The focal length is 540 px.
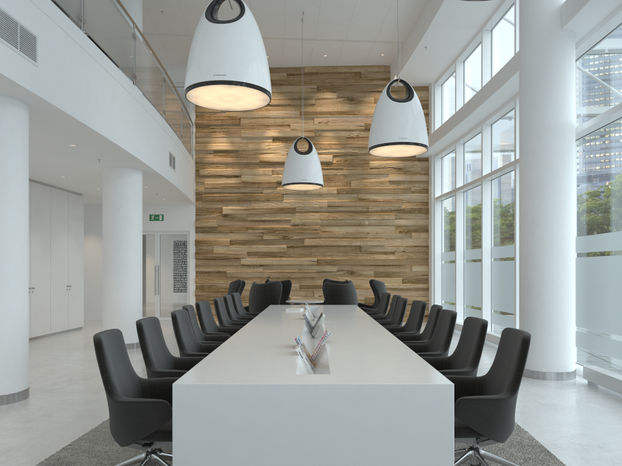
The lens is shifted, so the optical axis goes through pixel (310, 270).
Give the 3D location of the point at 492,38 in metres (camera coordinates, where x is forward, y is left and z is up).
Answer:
(10.52, -3.54, 4.53)

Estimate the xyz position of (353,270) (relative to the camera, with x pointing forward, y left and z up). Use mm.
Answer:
(14113, -1106, -1)

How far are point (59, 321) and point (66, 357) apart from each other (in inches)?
133

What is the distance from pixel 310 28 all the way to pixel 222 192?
4.66 m

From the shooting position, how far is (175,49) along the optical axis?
42.8 feet

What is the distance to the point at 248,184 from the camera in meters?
14.2

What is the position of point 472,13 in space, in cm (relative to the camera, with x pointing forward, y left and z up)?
(1007, -301, 480)

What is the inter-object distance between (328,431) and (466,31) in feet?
33.5

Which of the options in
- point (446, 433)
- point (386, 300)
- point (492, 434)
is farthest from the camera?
point (386, 300)

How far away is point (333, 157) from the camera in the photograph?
556 inches

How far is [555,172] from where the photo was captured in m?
6.56

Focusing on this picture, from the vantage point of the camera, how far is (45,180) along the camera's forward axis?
10.5 meters

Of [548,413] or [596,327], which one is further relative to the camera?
[596,327]

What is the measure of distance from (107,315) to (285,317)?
378 centimetres

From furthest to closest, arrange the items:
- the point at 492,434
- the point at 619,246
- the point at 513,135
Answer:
1. the point at 513,135
2. the point at 619,246
3. the point at 492,434

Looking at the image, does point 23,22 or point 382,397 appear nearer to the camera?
point 382,397

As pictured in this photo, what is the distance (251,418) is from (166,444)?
2.36 feet

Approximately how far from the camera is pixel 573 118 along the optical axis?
6.64m

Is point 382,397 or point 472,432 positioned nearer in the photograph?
point 382,397

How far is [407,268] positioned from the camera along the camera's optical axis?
14.1 meters

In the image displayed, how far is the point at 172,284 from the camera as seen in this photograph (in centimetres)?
1444

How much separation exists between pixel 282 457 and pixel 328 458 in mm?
246

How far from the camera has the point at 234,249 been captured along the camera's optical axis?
46.6ft
